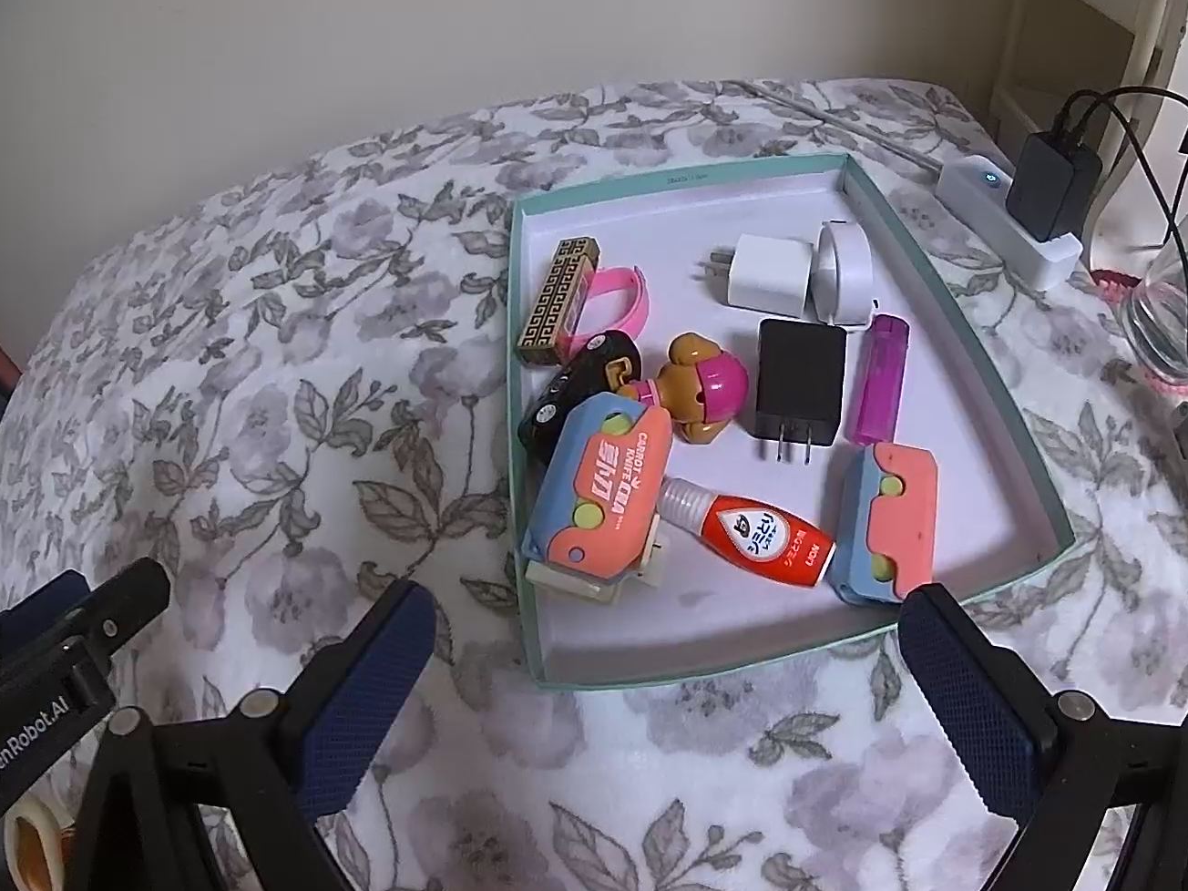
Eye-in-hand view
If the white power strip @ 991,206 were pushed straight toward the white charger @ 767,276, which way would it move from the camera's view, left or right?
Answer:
left
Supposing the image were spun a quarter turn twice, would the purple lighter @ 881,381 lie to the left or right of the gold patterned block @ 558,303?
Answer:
left
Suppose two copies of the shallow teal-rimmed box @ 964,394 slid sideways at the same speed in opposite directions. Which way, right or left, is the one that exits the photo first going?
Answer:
right
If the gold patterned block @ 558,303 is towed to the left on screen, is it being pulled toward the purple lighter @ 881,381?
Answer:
no
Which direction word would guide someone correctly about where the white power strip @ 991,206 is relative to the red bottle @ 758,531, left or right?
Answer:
right
